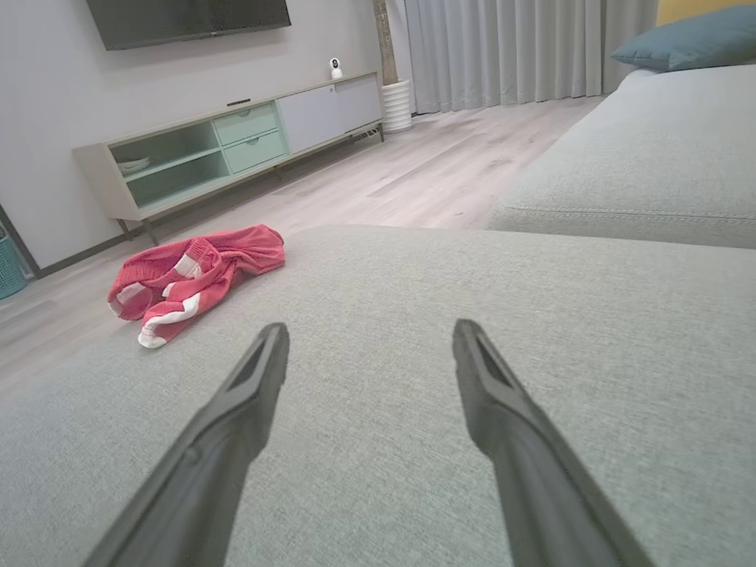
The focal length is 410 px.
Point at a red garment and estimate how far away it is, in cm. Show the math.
Pixel: (175, 280)
Edge pixels: (121, 318), (260, 225)
Size in pixels = sqrt((260 - 121)^2 + (318 - 225)^2) = 167 px
Real size ≈ 18.5 cm
Depth = focal length * real size / size in pixels = 410 * 18.5 / 167 = 45.4 cm
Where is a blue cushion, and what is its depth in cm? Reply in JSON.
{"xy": [719, 38], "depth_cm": 114.5}
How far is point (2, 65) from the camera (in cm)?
168.4
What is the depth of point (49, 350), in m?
1.27
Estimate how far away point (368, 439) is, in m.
0.22
